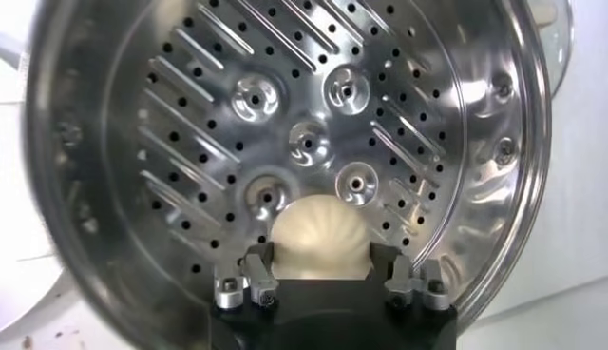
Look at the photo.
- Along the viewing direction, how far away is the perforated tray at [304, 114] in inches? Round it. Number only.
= 9
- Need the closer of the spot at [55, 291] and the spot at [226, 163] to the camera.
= spot at [226, 163]
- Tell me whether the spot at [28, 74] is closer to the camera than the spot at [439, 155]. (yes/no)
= yes
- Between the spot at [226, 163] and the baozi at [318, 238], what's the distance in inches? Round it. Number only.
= 3
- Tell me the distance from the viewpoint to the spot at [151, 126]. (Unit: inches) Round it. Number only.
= 8
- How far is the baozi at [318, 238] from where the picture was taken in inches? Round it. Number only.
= 9
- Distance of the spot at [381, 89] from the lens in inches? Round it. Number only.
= 10
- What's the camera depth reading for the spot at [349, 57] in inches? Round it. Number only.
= 10
